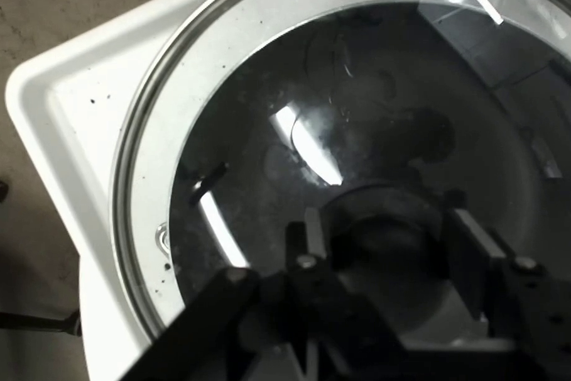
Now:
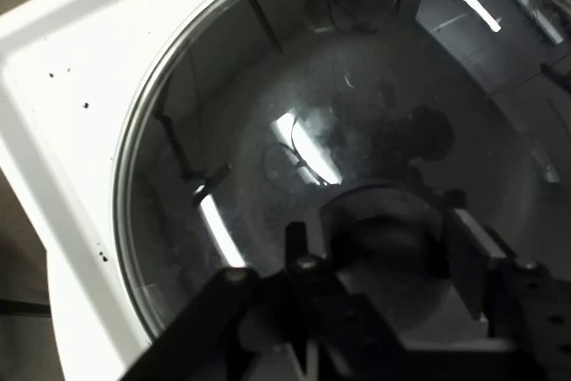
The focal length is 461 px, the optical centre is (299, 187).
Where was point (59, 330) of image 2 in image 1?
[87, 338]
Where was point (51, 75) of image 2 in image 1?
[92, 101]
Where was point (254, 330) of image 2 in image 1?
on the gripper
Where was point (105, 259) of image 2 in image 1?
hidden
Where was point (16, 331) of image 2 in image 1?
[23, 345]
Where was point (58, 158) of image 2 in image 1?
[94, 177]
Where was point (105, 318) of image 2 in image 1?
[132, 327]
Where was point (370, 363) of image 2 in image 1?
on the gripper
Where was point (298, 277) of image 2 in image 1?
on the gripper
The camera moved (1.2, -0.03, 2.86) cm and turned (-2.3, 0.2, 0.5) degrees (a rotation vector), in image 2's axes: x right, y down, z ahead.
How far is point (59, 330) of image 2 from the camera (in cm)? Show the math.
Same point in image 1: (87, 338)
Lens distortion: small
Corrected for the turn = (87, 338) rotated by (2.3, -0.2, -0.5) degrees = (89, 320)
Disparity in x = 89 − 59 = 30 px
Pixels from centre = 89 − 299 = -210 px
Depth = (focal length × move right − pixels from centre × move ahead) ÷ disparity = (461 × 1.2 − (-210) × 2.86) ÷ 30 = (553.2 − (-600.6)) ÷ 30 = 1153.8 ÷ 30 = 38.5 cm
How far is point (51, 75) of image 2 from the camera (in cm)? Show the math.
Same point in image 1: (92, 101)
Lens distortion: small
Corrected for the turn = (92, 101) rotated by (2.3, -0.2, -0.5) degrees = (88, 83)
Disparity in x = 88 − 51 = 37 px
Pixels from centre = 88 − 299 = -211 px
Depth = (focal length × move right − pixels from centre × move ahead) ÷ disparity = (461 × 1.2 − (-211) × 2.86) ÷ 37 = (553.2 − (-603.46)) ÷ 37 = 1156.66 ÷ 37 = 31.3 cm
